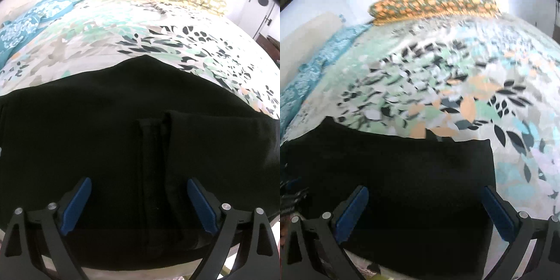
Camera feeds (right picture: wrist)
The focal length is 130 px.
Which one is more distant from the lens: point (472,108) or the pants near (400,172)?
point (472,108)
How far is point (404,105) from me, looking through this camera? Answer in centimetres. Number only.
24.6
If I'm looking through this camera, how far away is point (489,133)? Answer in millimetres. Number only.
171
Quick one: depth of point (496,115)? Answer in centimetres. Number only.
18.3
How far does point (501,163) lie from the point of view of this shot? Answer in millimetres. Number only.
148
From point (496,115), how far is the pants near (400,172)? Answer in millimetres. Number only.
167
